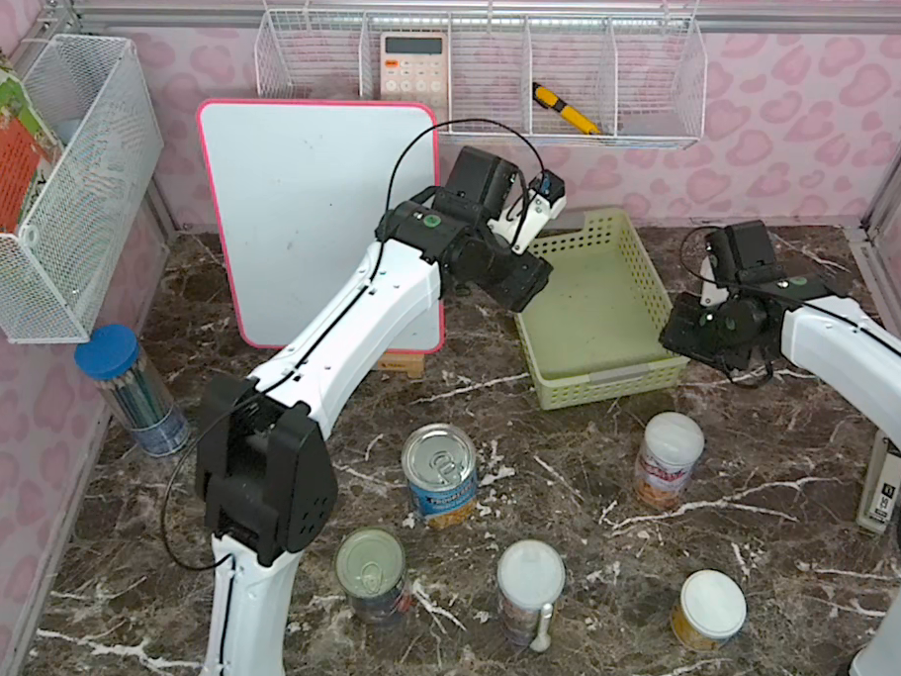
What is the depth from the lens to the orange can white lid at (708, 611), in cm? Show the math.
Opposite edges: (670, 611), (747, 611)
True span ≈ 8.0 cm
Span in the image = 747 - 670 = 77 px
Focal length ≈ 740 px
Distance from the camera = focal length · true span / span in the image = 740 · 8.0 / 77 = 76.9 cm
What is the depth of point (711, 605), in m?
0.779
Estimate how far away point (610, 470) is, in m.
0.952
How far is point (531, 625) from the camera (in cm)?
76.0
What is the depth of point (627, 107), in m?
1.035
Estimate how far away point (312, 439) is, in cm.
50.9
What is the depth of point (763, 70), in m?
1.055
